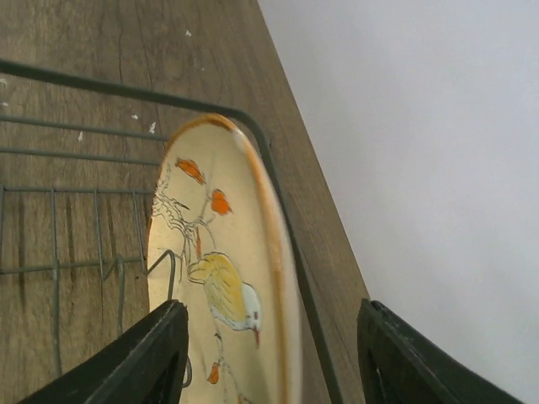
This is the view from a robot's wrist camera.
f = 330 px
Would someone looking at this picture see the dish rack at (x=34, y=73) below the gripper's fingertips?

no

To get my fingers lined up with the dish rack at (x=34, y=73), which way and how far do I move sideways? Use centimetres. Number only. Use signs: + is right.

-13.1

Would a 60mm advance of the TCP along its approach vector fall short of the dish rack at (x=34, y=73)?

yes

